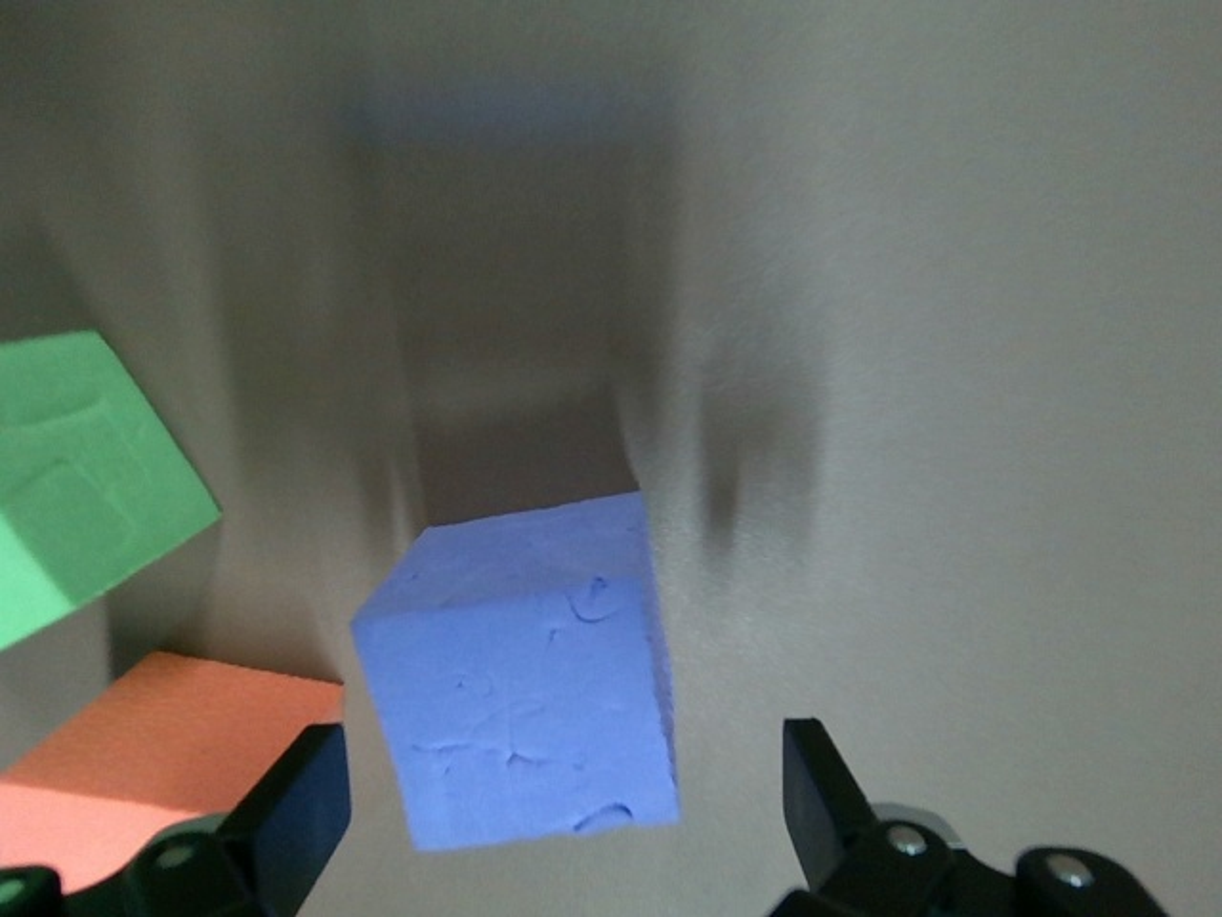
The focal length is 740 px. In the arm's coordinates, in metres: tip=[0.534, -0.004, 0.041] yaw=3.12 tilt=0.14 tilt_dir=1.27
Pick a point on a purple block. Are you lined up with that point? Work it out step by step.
Purple block: at (510, 644)
Where the gripper would land: (566, 730)
Offset right in the image ≈ -0.010 m
Offset up in the image ≈ 0.026 m
Image right, in the arm's axes = (cos(yaw), sin(yaw)) = (cos(3.12), sin(3.12)) = (-1.000, 0.022)
Image up, in the arm's axes = (-sin(yaw), cos(yaw)) = (-0.022, -1.000)
Move = offset right * image right + offset up * image up = -0.010 * (-1.000, 0.022) + 0.026 * (-0.022, -1.000) = (0.009, -0.026) m
Goal = tip + move = (0.534, -0.004) + (0.009, -0.026) = (0.543, -0.030) m
Length of the move = sqrt(0.009^2 + (-0.026)^2) = 0.028 m
Lined up (within 0.02 m)? 0.028 >= 0.02, so no
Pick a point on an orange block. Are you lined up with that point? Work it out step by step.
Orange block: at (184, 734)
Where the gripper would land: (566, 730)
Offset right in the image ≈ -0.101 m
Offset up in the image ≈ -0.016 m
Image right, in the arm's axes = (cos(yaw), sin(yaw)) = (cos(3.12), sin(3.12)) = (-1.000, 0.022)
Image up, in the arm's axes = (-sin(yaw), cos(yaw)) = (-0.022, -1.000)
Move = offset right * image right + offset up * image up = -0.101 * (-1.000, 0.022) + (-0.016) * (-0.022, -1.000) = (0.101, 0.014) m
Goal = tip + move = (0.534, -0.004) + (0.101, 0.014) = (0.635, 0.010) m
Length of the move = sqrt(0.101^2 + 0.014^2) = 0.102 m
Lined up (within 0.02 m)? 0.102 >= 0.02, so no
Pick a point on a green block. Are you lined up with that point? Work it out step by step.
Green block: at (100, 488)
Where the gripper would land: (566, 730)
Offset right in the image ≈ -0.111 m
Offset up in the image ≈ 0.050 m
Image right, in the arm's axes = (cos(yaw), sin(yaw)) = (cos(3.12), sin(3.12)) = (-1.000, 0.022)
Image up, in the arm's axes = (-sin(yaw), cos(yaw)) = (-0.022, -1.000)
Move = offset right * image right + offset up * image up = -0.111 * (-1.000, 0.022) + 0.050 * (-0.022, -1.000) = (0.110, -0.052) m
Goal = tip + move = (0.534, -0.004) + (0.110, -0.052) = (0.644, -0.056) m
Length of the move = sqrt(0.110^2 + (-0.052)^2) = 0.122 m
Lined up (within 0.02 m)? 0.122 >= 0.02, so no
